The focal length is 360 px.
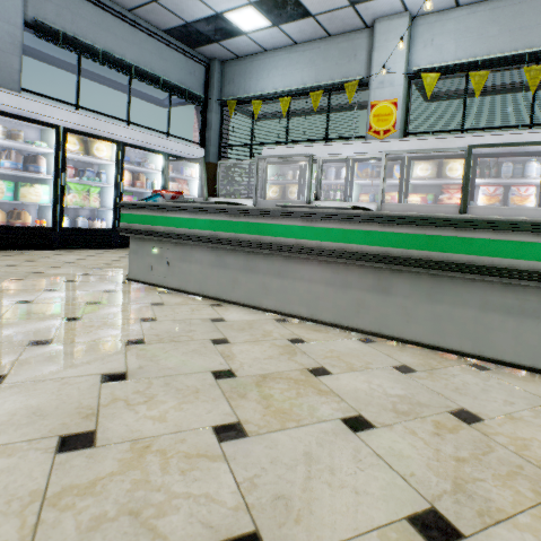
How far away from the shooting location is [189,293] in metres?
3.28

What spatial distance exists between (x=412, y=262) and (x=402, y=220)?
0.83 ft

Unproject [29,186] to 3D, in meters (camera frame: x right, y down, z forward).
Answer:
(-3.72, -1.33, 5.82)

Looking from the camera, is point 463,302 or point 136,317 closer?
point 463,302

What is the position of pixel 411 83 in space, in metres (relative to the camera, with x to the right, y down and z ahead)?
(2.99, -3.96, 7.13)

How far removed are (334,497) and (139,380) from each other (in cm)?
93

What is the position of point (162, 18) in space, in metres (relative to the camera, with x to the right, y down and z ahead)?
(-2.37, -5.56, 7.71)

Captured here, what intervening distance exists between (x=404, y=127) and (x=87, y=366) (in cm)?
727

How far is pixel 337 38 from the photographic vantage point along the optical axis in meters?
7.64

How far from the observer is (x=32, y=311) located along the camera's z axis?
249cm

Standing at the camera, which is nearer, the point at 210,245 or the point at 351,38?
the point at 210,245

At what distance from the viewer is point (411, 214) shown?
2062mm

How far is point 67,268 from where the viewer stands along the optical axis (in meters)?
4.34

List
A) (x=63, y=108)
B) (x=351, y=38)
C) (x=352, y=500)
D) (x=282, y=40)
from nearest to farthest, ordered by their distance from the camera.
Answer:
(x=352, y=500)
(x=63, y=108)
(x=351, y=38)
(x=282, y=40)

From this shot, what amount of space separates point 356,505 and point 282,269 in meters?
1.87

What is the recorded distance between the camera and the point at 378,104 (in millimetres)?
6978

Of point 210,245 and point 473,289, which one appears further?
point 210,245

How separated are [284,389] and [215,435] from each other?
41 cm

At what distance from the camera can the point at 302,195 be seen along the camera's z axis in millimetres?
7147

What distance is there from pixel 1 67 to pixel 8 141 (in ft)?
5.11

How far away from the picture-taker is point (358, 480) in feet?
3.33

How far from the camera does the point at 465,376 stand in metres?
1.75

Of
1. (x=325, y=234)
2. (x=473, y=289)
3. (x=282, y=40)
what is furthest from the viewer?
(x=282, y=40)
